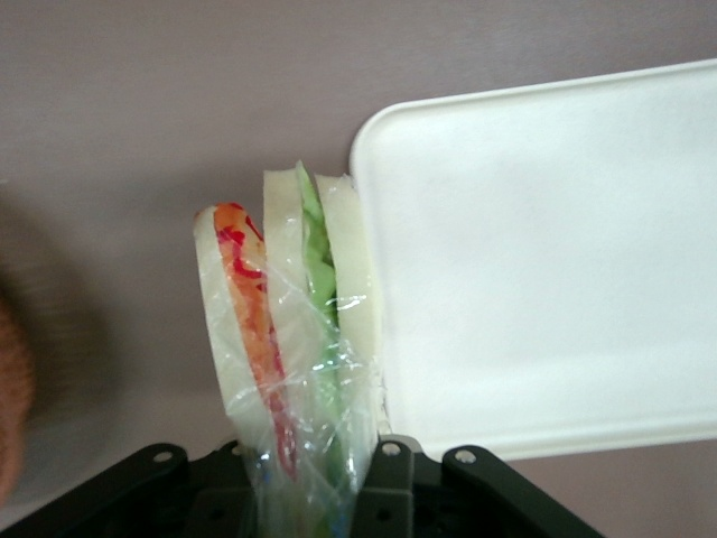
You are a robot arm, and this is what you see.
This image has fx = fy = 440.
> I want to know how far the sandwich located at (295, 336) is from the camera. A rough figure will do.
12 cm.
> Not the pixel distance, the real one: how far is the sandwich located at (295, 336) from the spot at pixel (667, 114)? A rough figure will do.
27 cm.
> Would you say the spot at pixel (613, 446) lies more than 52 cm from where the camera is? Yes or no?
No.
> I'd like the distance from the camera to the spot at pixel (667, 114). A rough figure will do.
26 cm.
> In this picture, how far from the camera is the spot at pixel (148, 38)? A rough figure will do.
25 cm.
> Depth of the spot at pixel (276, 319) from the viewer? A rough figure will do.
12 cm.
> Estimate how far the spot at pixel (276, 319) lies from the spot at pixel (400, 265) in the physical scene. A rough figure will do.
17 cm.
